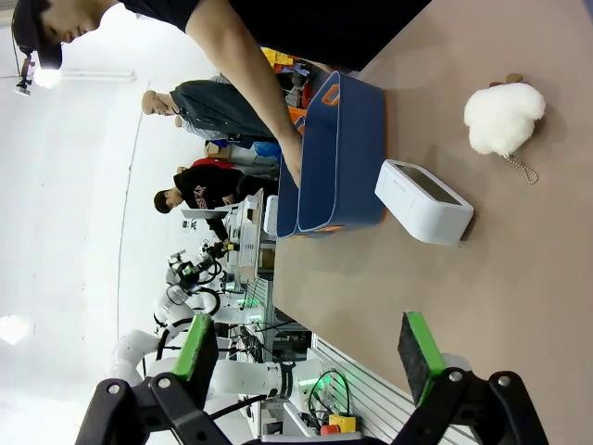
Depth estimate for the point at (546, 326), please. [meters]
About 0.232 meters.
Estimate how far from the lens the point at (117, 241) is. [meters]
About 4.014 meters.
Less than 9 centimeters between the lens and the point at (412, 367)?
No.
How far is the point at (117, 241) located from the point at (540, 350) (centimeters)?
About 459.5 centimeters.
